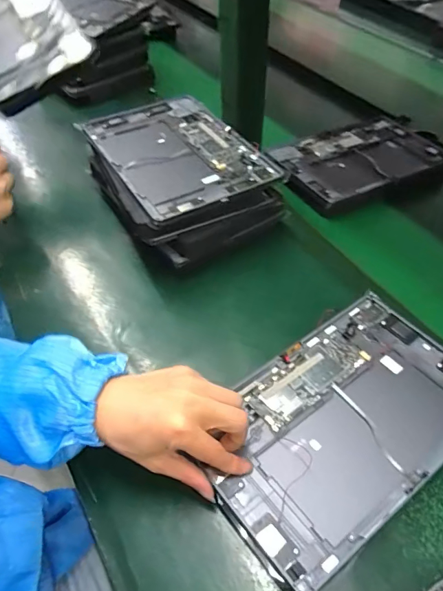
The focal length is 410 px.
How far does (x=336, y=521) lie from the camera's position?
0.28 metres

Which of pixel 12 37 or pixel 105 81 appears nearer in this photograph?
pixel 12 37

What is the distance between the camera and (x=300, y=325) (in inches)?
17.78

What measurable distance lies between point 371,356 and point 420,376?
49mm

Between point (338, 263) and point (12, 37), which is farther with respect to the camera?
point (12, 37)

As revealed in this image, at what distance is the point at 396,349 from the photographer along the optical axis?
388 mm

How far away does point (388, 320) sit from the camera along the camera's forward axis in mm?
415

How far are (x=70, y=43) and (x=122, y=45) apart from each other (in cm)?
28.2

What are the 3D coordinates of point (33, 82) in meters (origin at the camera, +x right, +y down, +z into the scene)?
(-0.240, -0.266, 0.607)

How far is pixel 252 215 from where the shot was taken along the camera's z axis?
0.52 m

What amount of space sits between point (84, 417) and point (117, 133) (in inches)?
17.10

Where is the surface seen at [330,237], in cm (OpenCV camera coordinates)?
(14.8, -7.1, 55.5)

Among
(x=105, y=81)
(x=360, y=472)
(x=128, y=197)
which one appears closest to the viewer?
(x=360, y=472)

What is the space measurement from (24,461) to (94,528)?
83 millimetres

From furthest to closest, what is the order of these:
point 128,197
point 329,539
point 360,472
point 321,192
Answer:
point 321,192 > point 128,197 > point 360,472 > point 329,539

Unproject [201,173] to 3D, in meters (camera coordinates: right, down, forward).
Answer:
(-0.020, -0.138, 0.525)

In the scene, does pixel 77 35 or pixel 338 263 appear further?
pixel 77 35

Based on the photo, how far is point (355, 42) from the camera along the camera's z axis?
1.23 meters

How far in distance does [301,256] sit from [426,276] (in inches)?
6.11

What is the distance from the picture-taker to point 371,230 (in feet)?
1.87

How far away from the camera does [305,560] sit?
0.26 metres

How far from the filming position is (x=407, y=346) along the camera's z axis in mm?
390

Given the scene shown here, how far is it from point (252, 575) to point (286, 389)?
0.519 feet
